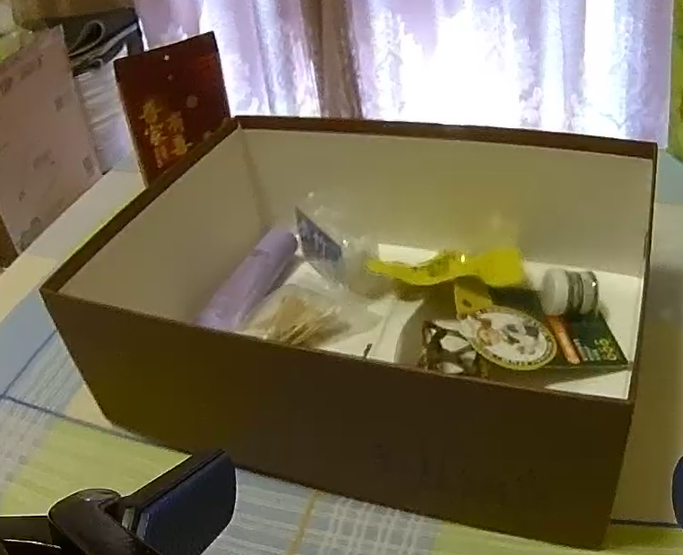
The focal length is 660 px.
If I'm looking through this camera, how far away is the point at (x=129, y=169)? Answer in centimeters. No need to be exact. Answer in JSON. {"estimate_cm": 79}
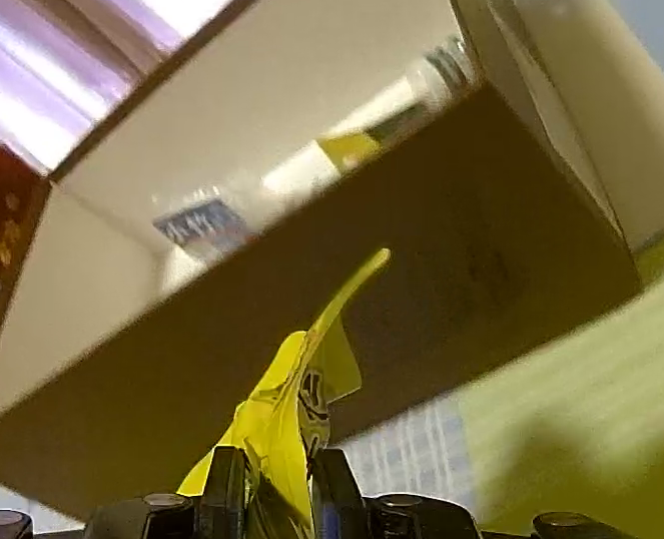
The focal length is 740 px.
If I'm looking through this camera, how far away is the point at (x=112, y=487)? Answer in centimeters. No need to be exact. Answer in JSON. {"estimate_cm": 37}
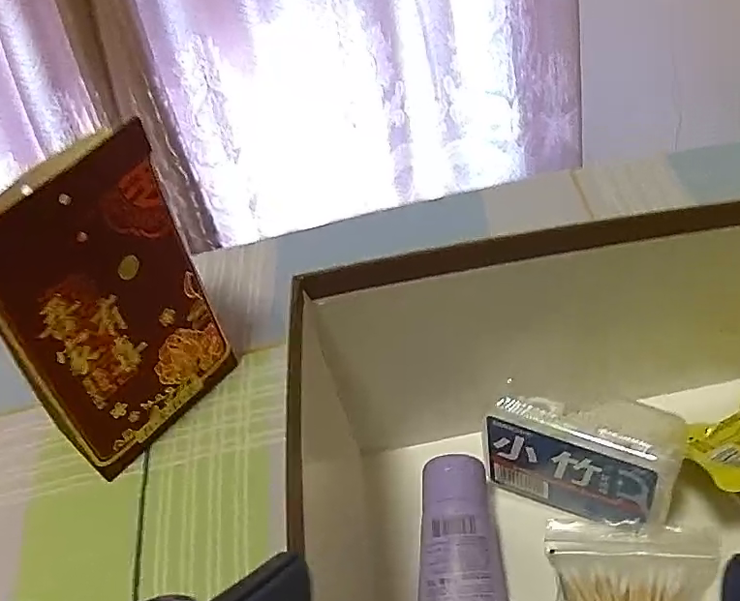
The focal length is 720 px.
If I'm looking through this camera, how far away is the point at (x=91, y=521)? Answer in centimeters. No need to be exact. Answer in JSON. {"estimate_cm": 36}
